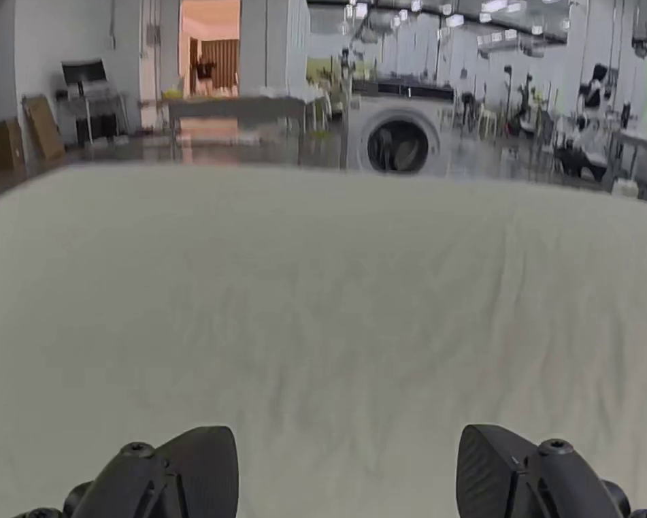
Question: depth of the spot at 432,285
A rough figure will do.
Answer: 0.47 meters

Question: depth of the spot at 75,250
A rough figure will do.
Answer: 0.52 meters

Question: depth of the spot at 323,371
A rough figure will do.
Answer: 0.33 meters

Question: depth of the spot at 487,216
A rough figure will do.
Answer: 0.72 meters

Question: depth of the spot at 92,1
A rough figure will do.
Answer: 4.57 meters

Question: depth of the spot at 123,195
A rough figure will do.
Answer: 0.77 meters

